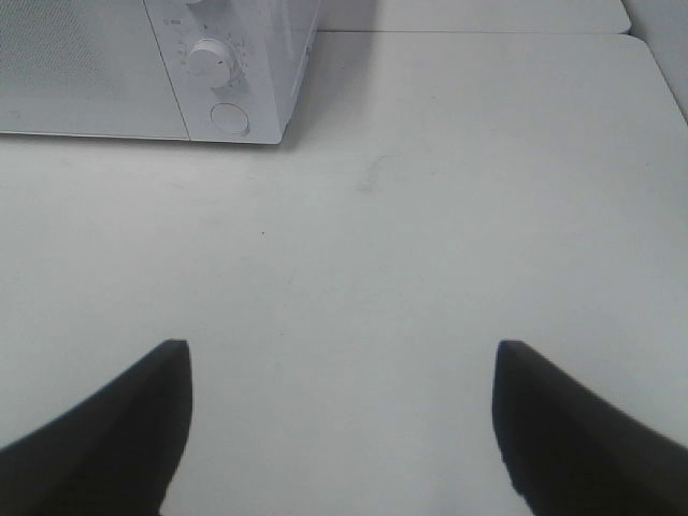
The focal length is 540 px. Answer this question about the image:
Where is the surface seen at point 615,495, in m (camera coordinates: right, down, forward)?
(0.037, 0.035, 0.074)

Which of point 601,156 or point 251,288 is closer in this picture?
point 251,288

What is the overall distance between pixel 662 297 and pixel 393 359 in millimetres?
211

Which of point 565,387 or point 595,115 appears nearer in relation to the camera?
point 565,387

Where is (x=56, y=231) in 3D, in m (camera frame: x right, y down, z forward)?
(-0.255, -0.005, 0.480)

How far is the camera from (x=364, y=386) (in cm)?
36.9

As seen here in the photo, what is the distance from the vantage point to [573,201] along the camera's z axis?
1.574 ft

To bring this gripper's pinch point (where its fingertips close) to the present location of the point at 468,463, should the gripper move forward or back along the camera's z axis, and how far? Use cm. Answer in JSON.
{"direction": "forward", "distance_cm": 21.3}

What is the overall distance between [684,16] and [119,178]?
1.993ft

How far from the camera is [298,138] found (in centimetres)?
55.4

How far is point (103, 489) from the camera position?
0.076 meters

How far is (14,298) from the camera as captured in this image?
0.433 m

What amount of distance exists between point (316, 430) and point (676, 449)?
29.7 centimetres

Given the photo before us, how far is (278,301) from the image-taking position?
16.51 inches

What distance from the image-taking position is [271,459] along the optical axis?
340mm

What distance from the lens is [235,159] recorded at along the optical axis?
1.758ft

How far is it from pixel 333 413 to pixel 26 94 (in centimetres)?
41.6

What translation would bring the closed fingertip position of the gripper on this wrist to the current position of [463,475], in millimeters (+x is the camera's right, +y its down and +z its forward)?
(73, 114, 208)

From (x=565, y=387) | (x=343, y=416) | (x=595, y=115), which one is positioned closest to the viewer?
(x=565, y=387)

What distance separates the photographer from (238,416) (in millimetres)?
360

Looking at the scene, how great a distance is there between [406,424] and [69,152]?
0.435 metres

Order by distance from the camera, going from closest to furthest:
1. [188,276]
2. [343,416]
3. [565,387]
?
[565,387] < [343,416] < [188,276]

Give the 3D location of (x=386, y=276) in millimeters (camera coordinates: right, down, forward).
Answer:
(34, 32, 431)

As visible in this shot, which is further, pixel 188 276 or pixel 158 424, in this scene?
pixel 188 276

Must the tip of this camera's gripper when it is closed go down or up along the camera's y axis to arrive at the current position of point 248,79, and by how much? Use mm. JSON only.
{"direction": "up", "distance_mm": 169}

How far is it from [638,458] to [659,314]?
1.239 feet

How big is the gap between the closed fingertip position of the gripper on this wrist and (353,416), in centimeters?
25.2
